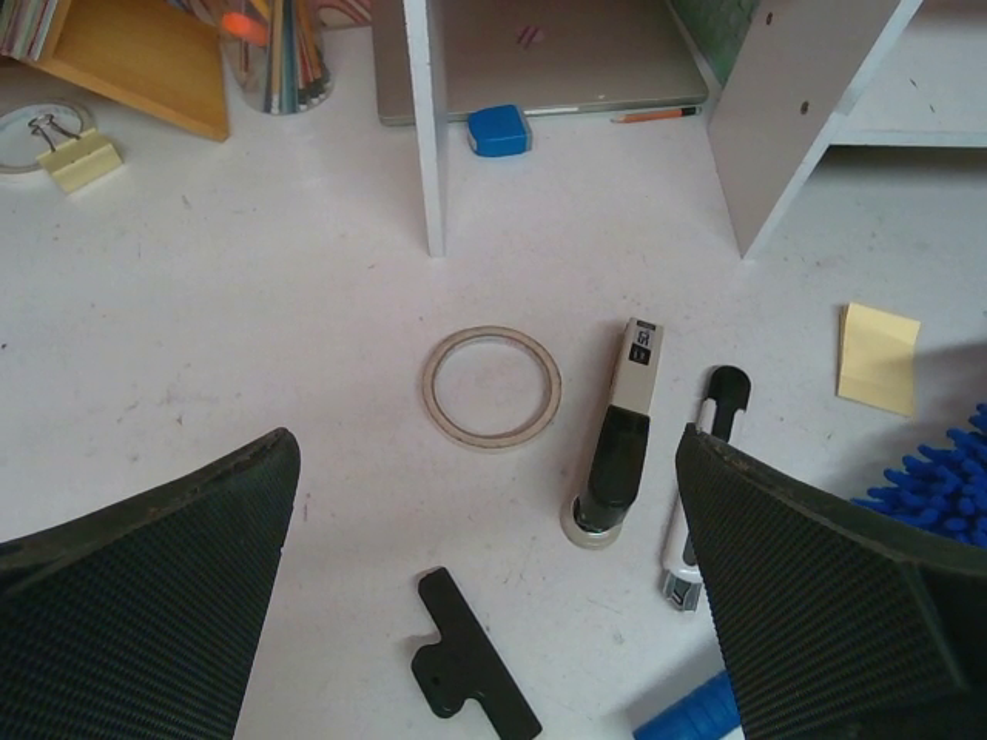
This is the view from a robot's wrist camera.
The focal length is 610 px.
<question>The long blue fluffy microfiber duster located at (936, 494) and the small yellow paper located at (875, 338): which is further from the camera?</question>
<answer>the small yellow paper</answer>
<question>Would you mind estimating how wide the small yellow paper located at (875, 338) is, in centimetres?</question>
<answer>5.2 centimetres</answer>
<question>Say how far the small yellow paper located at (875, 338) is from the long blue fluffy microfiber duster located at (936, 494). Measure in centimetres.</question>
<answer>13.1 centimetres</answer>
